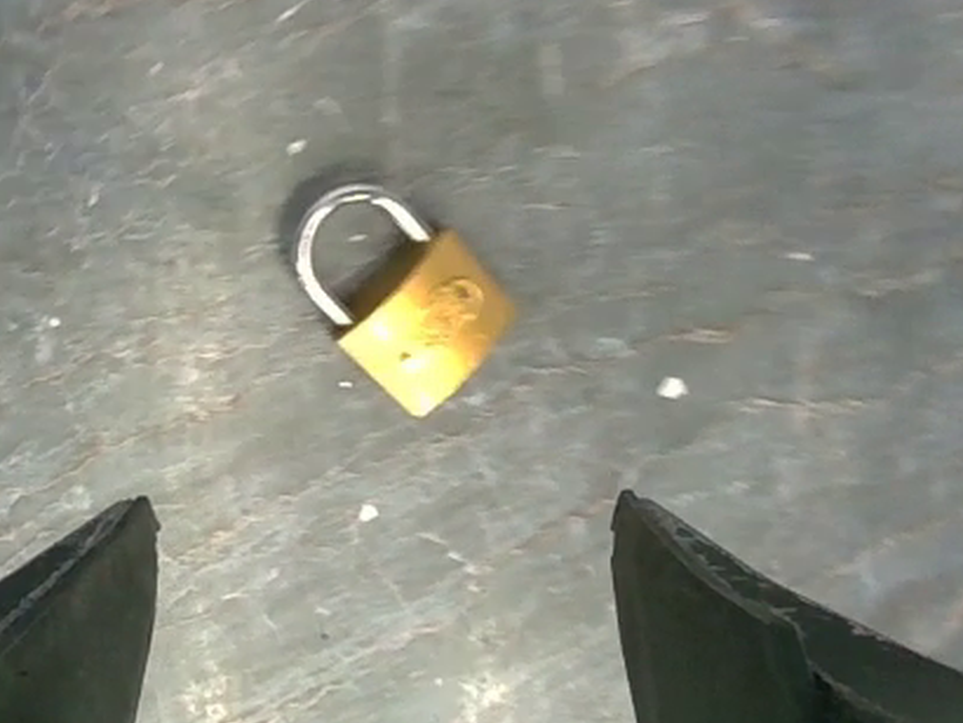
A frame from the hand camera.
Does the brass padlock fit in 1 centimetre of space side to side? no
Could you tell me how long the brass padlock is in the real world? 6 centimetres
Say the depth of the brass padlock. 24 centimetres
